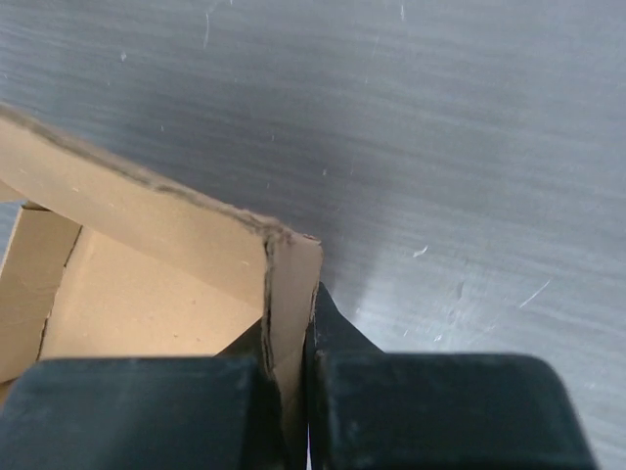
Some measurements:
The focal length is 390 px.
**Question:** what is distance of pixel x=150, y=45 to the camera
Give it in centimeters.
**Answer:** About 34.3 cm.

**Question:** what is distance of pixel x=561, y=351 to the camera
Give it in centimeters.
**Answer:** About 29.8 cm.

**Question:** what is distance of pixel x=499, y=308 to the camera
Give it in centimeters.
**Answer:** About 30.5 cm.

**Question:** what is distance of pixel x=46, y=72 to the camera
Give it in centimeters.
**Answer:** About 36.5 cm.

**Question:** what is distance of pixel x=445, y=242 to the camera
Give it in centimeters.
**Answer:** About 30.8 cm.

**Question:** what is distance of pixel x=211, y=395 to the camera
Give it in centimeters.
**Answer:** About 3.2 cm.

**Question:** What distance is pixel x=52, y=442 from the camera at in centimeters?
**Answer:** Depth: 3.0 cm.

